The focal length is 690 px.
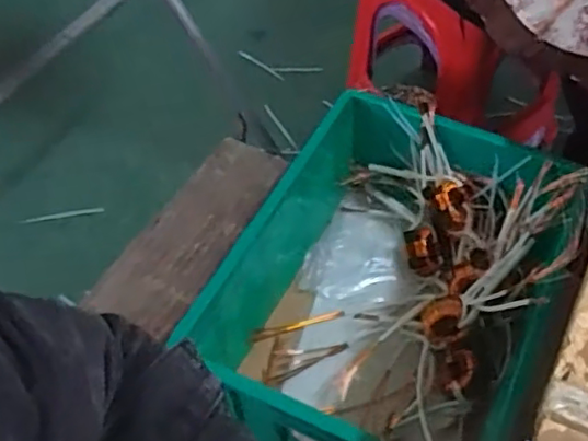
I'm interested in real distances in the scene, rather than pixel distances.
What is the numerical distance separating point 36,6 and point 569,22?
6.018ft

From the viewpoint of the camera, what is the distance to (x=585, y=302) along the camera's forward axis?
1.523 feet

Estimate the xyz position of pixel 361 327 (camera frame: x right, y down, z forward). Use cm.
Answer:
(10.9, 17.1, 109.4)

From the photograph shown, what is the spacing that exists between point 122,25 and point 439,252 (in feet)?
2.844

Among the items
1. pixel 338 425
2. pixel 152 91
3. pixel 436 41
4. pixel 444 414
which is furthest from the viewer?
pixel 152 91

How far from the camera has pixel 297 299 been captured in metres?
1.153

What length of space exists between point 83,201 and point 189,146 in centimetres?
25.4

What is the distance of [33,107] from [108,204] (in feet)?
0.925

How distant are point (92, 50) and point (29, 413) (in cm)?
138.5

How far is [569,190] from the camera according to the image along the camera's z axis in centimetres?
97.9

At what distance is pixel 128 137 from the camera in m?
1.564

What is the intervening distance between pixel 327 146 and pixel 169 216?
32.3 centimetres

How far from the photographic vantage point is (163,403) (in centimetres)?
34.7

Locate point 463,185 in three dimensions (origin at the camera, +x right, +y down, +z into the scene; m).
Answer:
(0.278, -0.057, 1.117)

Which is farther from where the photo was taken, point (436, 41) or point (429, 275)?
point (436, 41)

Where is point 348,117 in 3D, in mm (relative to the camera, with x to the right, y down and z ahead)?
(96, -178, 1199)

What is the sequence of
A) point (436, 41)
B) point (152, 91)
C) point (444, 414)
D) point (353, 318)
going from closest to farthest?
point (444, 414) → point (353, 318) → point (436, 41) → point (152, 91)

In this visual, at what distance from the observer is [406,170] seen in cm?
120.7

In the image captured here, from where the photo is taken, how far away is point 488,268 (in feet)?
3.233

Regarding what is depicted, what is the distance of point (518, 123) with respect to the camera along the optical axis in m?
1.396

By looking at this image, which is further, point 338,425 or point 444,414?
point 444,414

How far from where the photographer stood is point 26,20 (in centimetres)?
234.7
